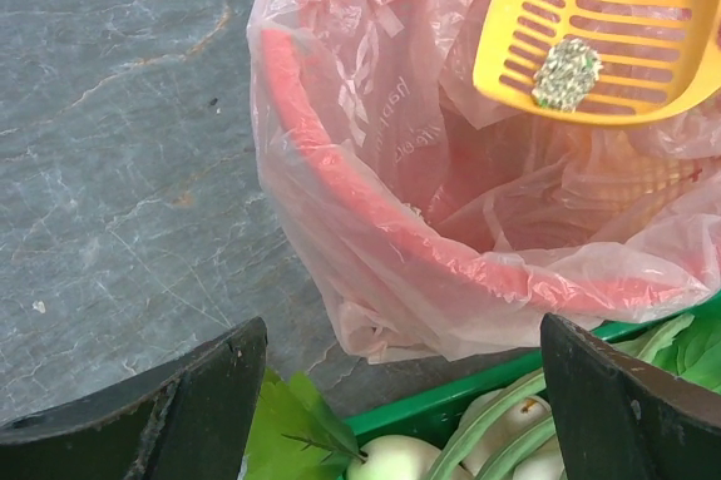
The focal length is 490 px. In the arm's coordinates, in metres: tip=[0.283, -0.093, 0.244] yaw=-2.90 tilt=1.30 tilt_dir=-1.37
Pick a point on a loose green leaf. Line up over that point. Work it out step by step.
Loose green leaf: pixel (295, 448)
Going straight down, the gripper lands at: (361, 413)
Gap right in the picture ≈ -0.036 m
Gap up in the picture ≈ -0.024 m
Picture right, in the arm's axes = (cos(yaw), sin(yaw)) = (cos(-2.90), sin(-2.90)) = (-0.971, -0.239)
Picture up, in the arm's axes = (-sin(yaw), cos(yaw)) = (0.239, -0.971)
Move = gap right × picture right + gap up × picture up = -0.036 × (-0.971, -0.239) + (-0.024) × (0.239, -0.971) = (0.029, 0.032) m
Goal = tip + move = (0.283, -0.093) + (0.029, 0.032) = (0.312, -0.061) m
Length of the move = √(0.029² + 0.032²) = 0.043 m
Lined up to begin with (within 0.02 m)? 0.043 ≥ 0.02, so no
